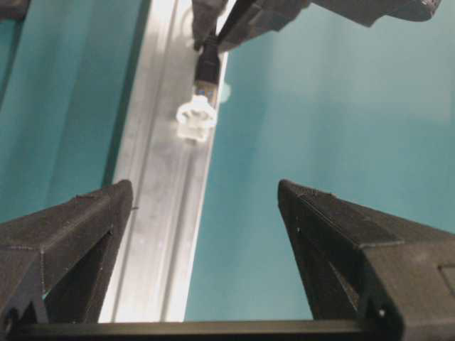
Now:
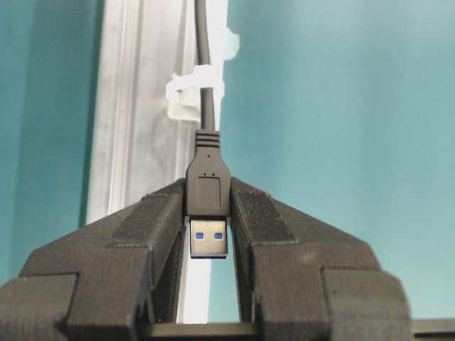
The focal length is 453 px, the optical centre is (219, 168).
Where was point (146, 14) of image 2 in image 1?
[168, 62]
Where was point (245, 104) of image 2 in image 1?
[231, 135]
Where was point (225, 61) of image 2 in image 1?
[220, 103]
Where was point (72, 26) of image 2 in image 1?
[110, 64]
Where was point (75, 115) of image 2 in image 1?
[105, 128]
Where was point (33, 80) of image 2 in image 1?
[77, 99]
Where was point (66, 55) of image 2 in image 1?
[104, 84]
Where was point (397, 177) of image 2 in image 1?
hidden
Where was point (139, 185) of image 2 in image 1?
[151, 180]
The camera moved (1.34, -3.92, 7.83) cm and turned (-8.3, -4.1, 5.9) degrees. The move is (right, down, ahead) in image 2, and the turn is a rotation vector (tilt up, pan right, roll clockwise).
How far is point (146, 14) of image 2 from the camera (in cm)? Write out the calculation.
In image 1: (168, 62)
Lens distortion: small
Without the rotation = (168, 62) rotated by (8.3, 4.1, -5.9) degrees = (185, -5)
Disparity in x = 185 - 146 = 39 px
Pixels from centre = 185 - 219 = -34 px
Depth = (focal length × move right - pixels from centre × move ahead) / disparity = (453 × 1.34 - (-34) × 7.83) / 39 = (607.02 - (-266.22)) / 39 = 873.24 / 39 = 22.4 cm
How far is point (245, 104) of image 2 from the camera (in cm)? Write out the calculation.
In image 1: (231, 135)
Lens distortion: small
Without the rotation = (231, 135) rotated by (8.3, 4.1, -5.9) degrees = (257, 65)
Disparity in y = 65 - 104 = -39 px
Pixels from centre = 65 - 168 = -103 px
Depth = (focal length × move down - pixels from centre × move ahead) / disparity = (453 × (-3.92) - (-103) × 7.83) / (-39) = (-1775.76 - (-806.49)) / (-39) = -969.27 / (-39) = 24.9 cm
